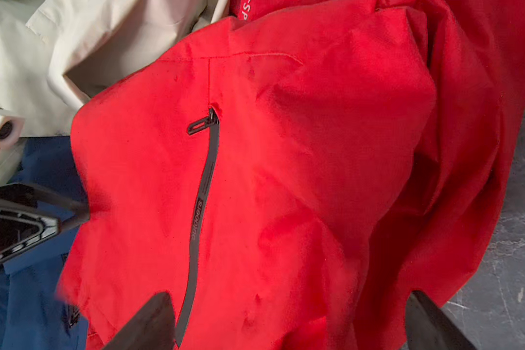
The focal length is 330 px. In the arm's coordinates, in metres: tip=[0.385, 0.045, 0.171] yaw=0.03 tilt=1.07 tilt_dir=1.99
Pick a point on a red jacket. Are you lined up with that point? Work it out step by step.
Red jacket: at (292, 166)
Spot straight below the gripper: (431, 319)
Gap right in the picture ~ -0.011 m
Gap up in the picture ~ 0.053 m
Picture right, in the arm's axes = (cos(yaw), sin(yaw)) = (cos(0.03), sin(0.03)) = (1.000, 0.030)
Picture up, in the arm's axes = (-sin(yaw), cos(yaw)) = (-0.030, 1.000)
Move = gap right * picture right + gap up * picture up = -0.011 * (1.000, 0.030) + 0.053 * (-0.030, 1.000) = (-0.013, 0.053) m
Target = tip + move = (0.385, 0.045) + (-0.013, 0.053) = (0.372, 0.098) m
Length of the move = sqrt((-0.013)**2 + 0.053**2) = 0.055 m
Lined up (within 0.02 m)? 0.055 >= 0.02, so no
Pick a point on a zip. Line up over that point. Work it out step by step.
Zip: at (211, 121)
Spot straight below the gripper: (431, 319)
Gap right in the picture ~ -0.117 m
Gap up in the picture ~ 0.127 m
Picture right, in the arm's axes = (cos(yaw), sin(yaw)) = (cos(0.03), sin(0.03)) = (1.000, 0.030)
Picture up, in the arm's axes = (-sin(yaw), cos(yaw)) = (-0.030, 1.000)
Move = gap right * picture right + gap up * picture up = -0.117 * (1.000, 0.030) + 0.127 * (-0.030, 1.000) = (-0.121, 0.123) m
Target = tip + move = (0.385, 0.045) + (-0.121, 0.123) = (0.264, 0.168) m
Length of the move = sqrt((-0.121)**2 + 0.123**2) = 0.173 m
Lined up before the move (within 0.02 m)? 0.173 >= 0.02, so no
